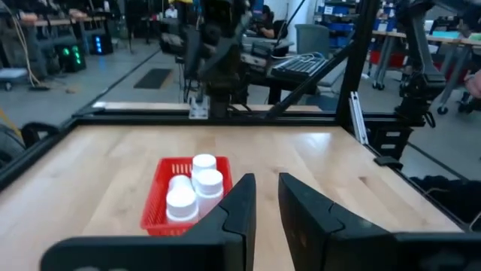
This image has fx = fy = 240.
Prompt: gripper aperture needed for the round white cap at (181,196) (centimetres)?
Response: 3.4 centimetres

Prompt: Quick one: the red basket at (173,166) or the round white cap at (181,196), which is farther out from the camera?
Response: The red basket

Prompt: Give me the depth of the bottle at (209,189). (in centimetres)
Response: 32.2 centimetres

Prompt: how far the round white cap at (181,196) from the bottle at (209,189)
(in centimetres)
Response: 3.8 centimetres

